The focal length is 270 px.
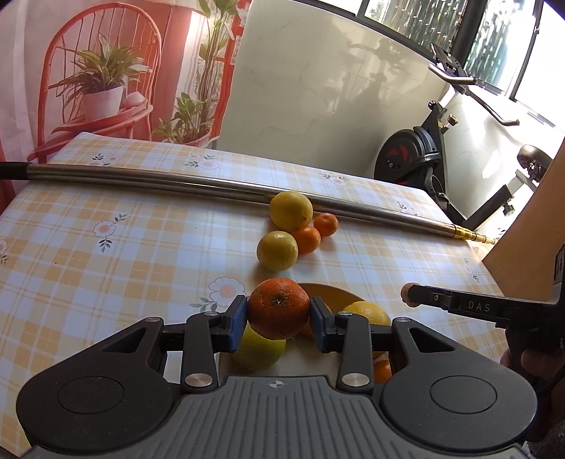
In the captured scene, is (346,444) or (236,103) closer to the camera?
(346,444)

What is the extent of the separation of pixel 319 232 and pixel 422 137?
1.12 meters

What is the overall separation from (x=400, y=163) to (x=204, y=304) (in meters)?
1.34

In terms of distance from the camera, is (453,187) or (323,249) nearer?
(323,249)

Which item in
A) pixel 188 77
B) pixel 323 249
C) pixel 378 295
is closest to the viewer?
pixel 378 295

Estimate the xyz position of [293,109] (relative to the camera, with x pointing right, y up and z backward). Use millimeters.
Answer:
(64, 668, -1371)

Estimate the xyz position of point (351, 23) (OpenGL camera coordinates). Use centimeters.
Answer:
(37.6, 111.5, -108.4)

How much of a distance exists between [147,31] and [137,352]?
2.757ft

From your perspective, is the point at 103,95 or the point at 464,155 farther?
the point at 464,155

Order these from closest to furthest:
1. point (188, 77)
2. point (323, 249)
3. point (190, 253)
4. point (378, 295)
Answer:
point (190, 253)
point (378, 295)
point (323, 249)
point (188, 77)

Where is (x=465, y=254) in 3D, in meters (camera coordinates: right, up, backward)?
(0.408, -0.051, -0.489)

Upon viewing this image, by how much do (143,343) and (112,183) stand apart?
13.89 inches

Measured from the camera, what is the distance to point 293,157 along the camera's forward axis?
5.150ft

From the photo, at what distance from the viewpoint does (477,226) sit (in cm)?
82.9

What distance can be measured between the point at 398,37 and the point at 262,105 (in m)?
0.94

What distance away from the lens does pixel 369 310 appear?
0.24 meters

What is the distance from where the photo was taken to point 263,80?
48.73 inches

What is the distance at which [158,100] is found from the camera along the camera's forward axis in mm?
761

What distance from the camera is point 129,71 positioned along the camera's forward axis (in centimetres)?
56.5

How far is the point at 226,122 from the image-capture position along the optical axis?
1337 millimetres

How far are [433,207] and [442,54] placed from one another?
97.8 cm

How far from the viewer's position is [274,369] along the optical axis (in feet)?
0.71

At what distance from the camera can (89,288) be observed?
0.716ft
